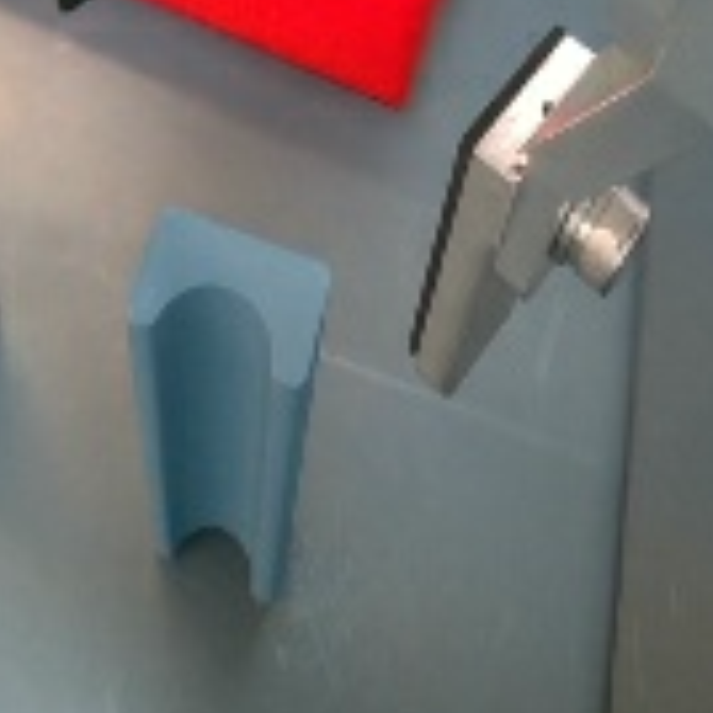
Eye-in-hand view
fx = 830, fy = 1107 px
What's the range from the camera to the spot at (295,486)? 20.2 centimeters
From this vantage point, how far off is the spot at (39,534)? 24.4 centimeters
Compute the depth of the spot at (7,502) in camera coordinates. 24.6 centimeters
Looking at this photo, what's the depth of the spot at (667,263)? 30.1 centimeters
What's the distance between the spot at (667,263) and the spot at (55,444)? 20.9 centimeters
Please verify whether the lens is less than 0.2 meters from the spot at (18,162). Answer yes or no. no
